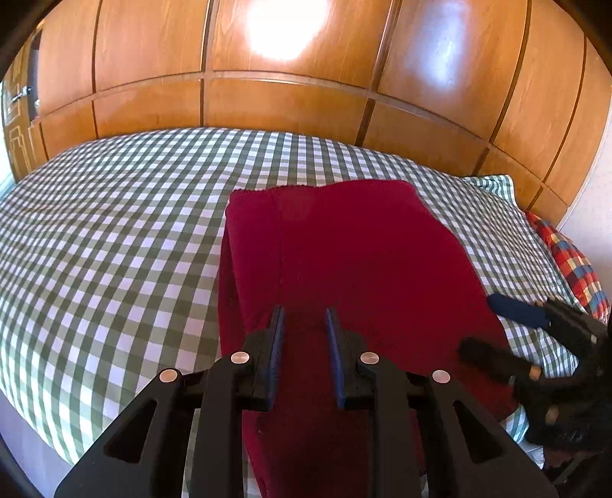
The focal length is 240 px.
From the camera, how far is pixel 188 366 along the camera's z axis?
0.126m

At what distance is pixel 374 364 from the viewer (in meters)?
0.074

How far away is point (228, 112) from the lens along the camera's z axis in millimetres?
421

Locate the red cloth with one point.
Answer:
(344, 249)

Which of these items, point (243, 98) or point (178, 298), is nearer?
point (178, 298)

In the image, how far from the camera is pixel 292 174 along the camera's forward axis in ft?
1.069

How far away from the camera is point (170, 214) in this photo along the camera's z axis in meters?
0.231

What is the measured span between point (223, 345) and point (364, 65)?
53.4cm

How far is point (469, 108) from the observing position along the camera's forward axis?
38.3 cm

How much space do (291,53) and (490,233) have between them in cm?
51.2

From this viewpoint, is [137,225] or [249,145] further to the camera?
[249,145]

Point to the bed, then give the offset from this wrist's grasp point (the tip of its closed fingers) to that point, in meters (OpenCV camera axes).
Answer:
(115,229), offset (-0.214, -0.063, 0.071)

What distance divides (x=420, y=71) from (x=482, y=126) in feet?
0.712

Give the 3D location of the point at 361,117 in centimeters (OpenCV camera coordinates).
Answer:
(12.6, -30.3, 44.2)

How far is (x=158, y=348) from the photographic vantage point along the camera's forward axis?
5.06 inches

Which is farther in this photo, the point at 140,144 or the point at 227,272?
the point at 140,144

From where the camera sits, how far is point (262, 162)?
1.118ft

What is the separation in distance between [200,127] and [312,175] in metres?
0.318

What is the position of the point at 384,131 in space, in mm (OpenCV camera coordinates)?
(185, -281, 464)
